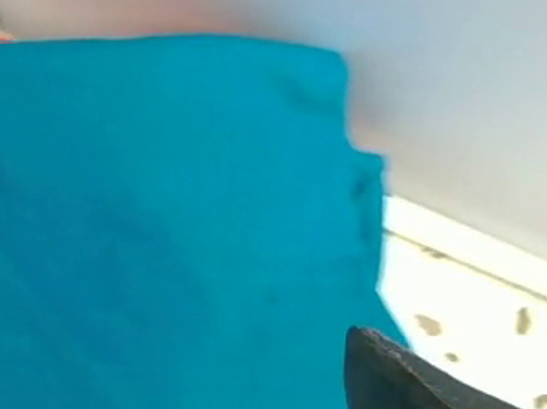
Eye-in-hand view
In the comparison between pixel (x=454, y=353) and pixel (x=319, y=128), the closer to the camera is pixel (x=319, y=128).
A straight line from pixel (x=246, y=139) to the teal blue cloth t-shirt near (x=128, y=256) would be 3.3 inches long.
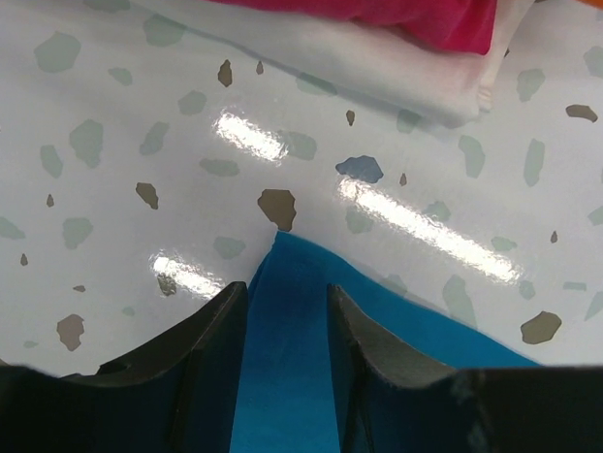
In the comparison between pixel (x=138, y=327) and pixel (x=423, y=101), the closer to the camera is pixel (x=423, y=101).
A straight line from pixel (x=423, y=101) to pixel (x=15, y=93) would be 6.4 inches long.
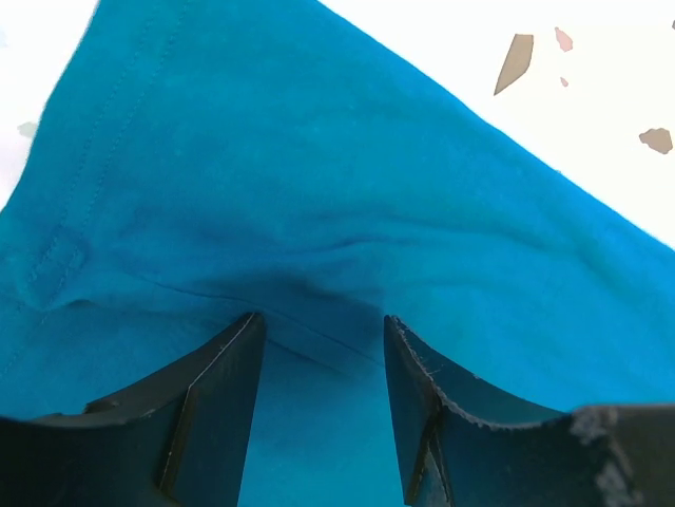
A straight line from pixel (x=26, y=63) to the teal cloth near (x=317, y=190) would be 3.8 inches long.
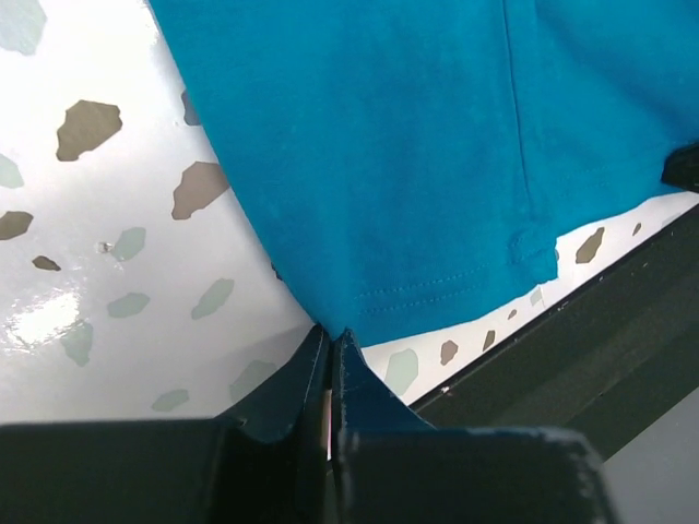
A straight line from the teal t-shirt near (x=415, y=164) to pixel (x=481, y=111) would be 1.1 inches long.
